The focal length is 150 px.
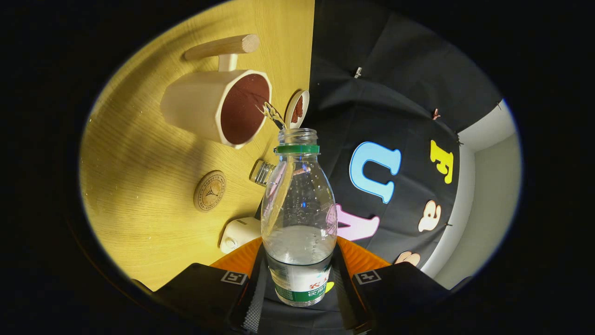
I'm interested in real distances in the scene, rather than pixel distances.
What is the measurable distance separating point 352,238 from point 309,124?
71.1 cm

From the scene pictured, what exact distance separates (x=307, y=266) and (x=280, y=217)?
0.050 meters

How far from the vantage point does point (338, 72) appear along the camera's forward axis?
2.552 ft

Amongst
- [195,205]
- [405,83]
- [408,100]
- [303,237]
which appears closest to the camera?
[303,237]

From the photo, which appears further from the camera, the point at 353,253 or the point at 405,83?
the point at 405,83

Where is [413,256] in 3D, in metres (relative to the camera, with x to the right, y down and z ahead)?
(0.713, 0.605, 0.628)

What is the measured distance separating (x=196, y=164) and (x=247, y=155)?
0.578ft

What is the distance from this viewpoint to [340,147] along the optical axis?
2.465 ft

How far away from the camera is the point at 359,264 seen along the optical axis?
8.2cm

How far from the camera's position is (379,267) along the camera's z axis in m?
0.074

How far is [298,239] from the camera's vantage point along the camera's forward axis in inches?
3.70

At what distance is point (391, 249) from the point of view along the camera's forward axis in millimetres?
644

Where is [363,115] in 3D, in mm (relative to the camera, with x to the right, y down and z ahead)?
(370, -395, 793)

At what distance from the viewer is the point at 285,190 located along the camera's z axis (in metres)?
0.097

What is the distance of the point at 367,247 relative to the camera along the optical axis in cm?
64.9

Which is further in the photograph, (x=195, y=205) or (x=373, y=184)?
(x=373, y=184)

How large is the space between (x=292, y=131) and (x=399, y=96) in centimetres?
112.7
